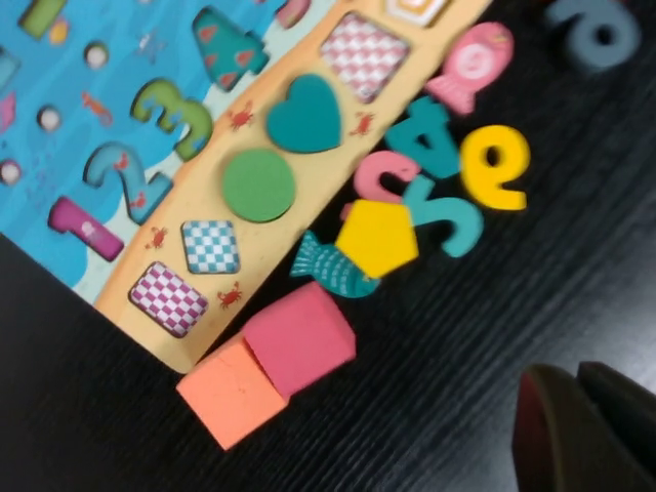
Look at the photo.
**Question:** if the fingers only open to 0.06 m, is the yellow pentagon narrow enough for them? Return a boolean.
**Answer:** True

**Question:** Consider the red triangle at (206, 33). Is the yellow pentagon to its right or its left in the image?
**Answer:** Right.

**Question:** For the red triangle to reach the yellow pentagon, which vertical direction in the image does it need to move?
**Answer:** Down.

